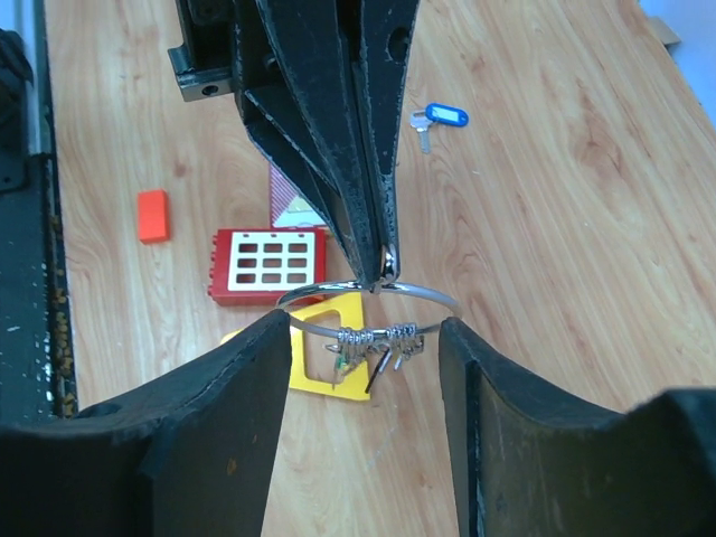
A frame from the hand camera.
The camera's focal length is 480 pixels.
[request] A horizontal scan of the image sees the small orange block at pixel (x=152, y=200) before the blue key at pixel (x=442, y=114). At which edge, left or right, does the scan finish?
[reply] Right.
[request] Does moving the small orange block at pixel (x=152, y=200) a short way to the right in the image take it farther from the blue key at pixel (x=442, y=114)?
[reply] No.
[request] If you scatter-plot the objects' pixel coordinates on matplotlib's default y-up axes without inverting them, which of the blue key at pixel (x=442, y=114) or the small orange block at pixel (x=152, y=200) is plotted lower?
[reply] The blue key.
